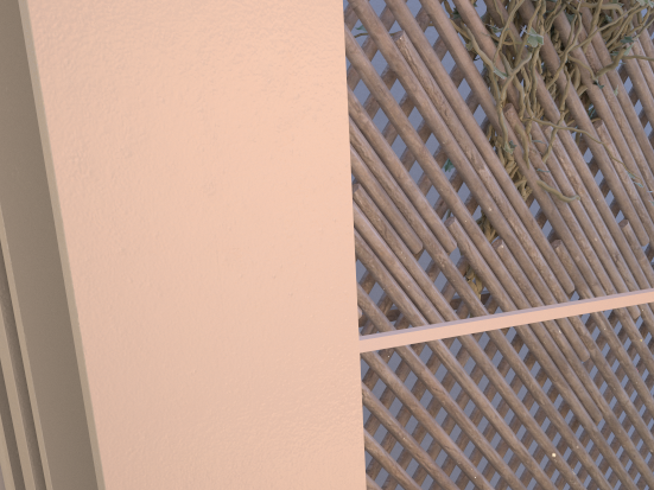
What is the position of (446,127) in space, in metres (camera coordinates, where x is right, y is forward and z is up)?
(0.28, 2.58, 0.25)

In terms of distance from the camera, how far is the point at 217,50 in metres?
0.48

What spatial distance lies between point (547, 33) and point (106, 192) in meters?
2.52

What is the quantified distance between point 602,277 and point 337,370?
8.55 ft

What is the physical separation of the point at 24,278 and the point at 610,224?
269 cm

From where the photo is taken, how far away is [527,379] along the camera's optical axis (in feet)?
9.19

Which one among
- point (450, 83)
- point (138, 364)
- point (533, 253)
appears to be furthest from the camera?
point (533, 253)

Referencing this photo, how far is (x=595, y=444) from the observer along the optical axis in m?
3.06

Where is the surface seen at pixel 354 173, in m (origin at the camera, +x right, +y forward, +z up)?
(0.06, 2.41, 0.14)

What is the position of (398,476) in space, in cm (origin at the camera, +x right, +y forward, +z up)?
(19, 248, -55)

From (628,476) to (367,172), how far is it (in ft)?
4.70

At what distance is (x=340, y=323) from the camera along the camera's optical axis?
0.52 m

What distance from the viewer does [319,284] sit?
512 millimetres

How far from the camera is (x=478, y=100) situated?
267cm

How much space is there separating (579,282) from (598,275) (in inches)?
3.7

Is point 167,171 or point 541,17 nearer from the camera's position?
point 167,171

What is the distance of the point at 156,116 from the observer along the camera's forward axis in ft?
1.52

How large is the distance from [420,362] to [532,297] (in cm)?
44

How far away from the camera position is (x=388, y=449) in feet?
8.31

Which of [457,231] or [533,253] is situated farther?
[533,253]

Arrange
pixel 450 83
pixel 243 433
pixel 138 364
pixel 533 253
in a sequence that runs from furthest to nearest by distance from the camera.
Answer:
pixel 533 253 > pixel 450 83 > pixel 243 433 > pixel 138 364

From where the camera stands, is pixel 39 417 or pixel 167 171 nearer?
pixel 167 171

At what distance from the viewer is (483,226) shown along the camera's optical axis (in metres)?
2.74
